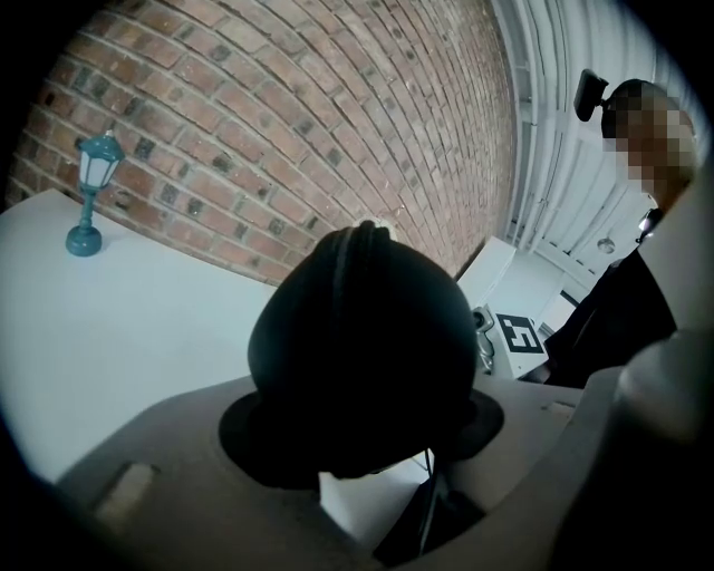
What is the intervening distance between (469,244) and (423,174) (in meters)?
0.950

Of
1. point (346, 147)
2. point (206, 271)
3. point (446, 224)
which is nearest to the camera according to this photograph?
point (206, 271)

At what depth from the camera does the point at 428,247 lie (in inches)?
35.33

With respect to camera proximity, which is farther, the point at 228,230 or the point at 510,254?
the point at 510,254

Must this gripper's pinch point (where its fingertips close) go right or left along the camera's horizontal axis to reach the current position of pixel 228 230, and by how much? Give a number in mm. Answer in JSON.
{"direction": "left", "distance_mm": 324}

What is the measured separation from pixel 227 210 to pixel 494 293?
188.4 centimetres

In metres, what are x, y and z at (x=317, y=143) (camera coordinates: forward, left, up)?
(0.336, 0.103, 0.330)

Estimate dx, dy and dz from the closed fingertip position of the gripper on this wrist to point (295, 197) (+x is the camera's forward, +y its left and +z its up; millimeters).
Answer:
(280, 173, 262)

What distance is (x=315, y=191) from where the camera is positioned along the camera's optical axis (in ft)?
1.340

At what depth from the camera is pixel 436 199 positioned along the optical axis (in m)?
0.697

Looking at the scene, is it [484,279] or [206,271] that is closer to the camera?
[206,271]

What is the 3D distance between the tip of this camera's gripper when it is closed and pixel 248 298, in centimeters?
38.0

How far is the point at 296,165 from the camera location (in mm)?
344

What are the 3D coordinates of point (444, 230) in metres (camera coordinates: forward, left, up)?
(0.893, -0.487, 0.284)

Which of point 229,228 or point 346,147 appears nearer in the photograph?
point 229,228

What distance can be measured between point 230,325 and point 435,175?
0.839 m

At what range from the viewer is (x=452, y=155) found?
0.586 m

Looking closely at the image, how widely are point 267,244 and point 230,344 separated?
27.5cm

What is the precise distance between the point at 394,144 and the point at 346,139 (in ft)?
0.557

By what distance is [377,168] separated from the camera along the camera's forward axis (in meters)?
0.464

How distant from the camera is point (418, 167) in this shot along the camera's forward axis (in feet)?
1.771

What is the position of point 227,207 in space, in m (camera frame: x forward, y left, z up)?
(0.308, 0.302, 0.163)

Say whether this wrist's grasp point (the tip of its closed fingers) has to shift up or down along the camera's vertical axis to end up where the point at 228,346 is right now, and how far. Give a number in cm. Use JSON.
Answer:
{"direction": "down", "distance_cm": 5.9}

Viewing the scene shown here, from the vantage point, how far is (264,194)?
34.4 cm

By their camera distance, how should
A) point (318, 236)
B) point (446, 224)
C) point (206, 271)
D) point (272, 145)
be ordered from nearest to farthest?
point (272, 145) < point (206, 271) < point (318, 236) < point (446, 224)

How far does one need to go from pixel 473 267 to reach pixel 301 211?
4.911 feet

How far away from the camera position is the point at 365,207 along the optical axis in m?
0.527
